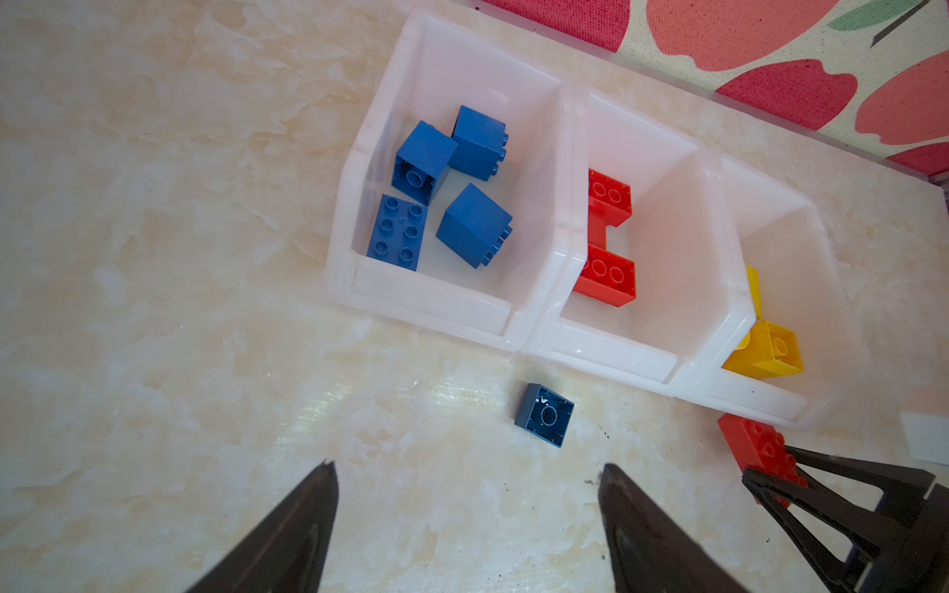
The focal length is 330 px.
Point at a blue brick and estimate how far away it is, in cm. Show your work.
Position in the image: (400, 219)
Edge pixels: (374, 225), (422, 238)
Apparent span = √((422 − 374)² + (238 − 225)²) = 50 px
Real span ≈ 3.2 cm
Depth = focal length × real span ÷ apparent span = 330 × 3.2 ÷ 50 = 21.1 cm
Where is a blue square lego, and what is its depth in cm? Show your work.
Position in the image: (426, 151)
Edge pixels: (399, 148), (445, 176)
Apparent span = √((445 − 399)² + (176 − 148)²) = 54 px
Real span ≈ 3.6 cm
Depth = focal length × real span ÷ apparent span = 330 × 3.6 ÷ 54 = 22.0 cm
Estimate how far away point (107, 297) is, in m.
0.201
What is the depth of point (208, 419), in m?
0.203
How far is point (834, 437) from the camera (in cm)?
33.8
